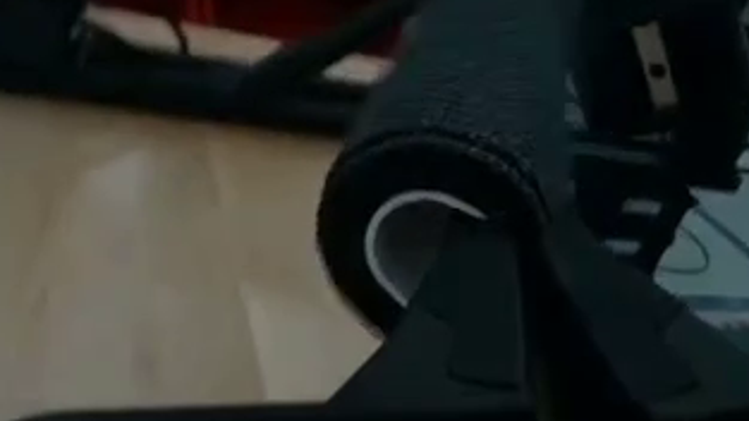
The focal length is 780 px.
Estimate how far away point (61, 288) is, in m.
0.353
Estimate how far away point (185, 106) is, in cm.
53.2
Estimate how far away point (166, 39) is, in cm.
60.5
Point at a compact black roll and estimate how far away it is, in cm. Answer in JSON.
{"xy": [451, 161], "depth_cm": 10.0}
